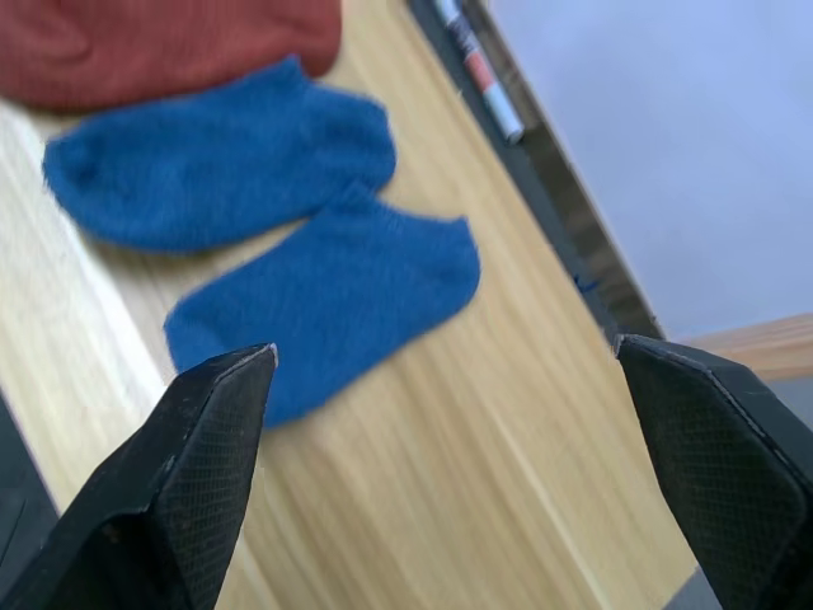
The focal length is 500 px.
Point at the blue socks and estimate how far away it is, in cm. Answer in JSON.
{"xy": [278, 216], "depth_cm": 25.1}
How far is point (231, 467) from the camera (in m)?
0.078
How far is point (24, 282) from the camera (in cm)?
20.0
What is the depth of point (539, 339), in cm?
29.7
